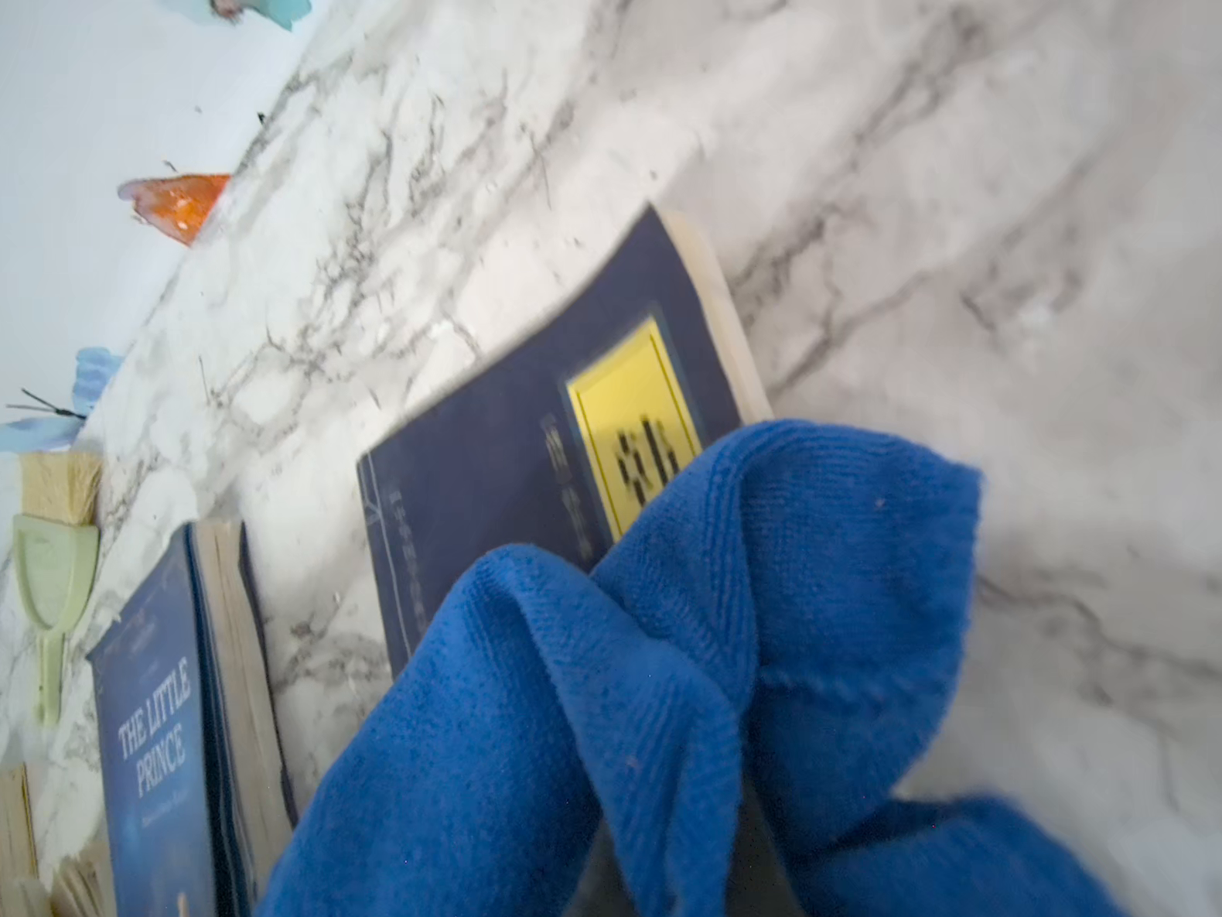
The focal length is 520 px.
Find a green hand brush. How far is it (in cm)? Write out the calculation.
Pixel: (56, 539)
Opposite edges: (48, 725), (60, 454)
Size in the image = sqrt((60 - 48)^2 + (725 - 454)^2) = 271 px
Actual size ≈ 16.1 cm
Depth = focal length * actual size / size in the image = 520 * 16.1 / 271 = 30.9 cm
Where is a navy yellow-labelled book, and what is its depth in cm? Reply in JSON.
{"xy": [535, 459], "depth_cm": 12.7}
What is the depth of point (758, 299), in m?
0.113
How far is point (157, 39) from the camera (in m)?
0.223
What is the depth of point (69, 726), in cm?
31.0
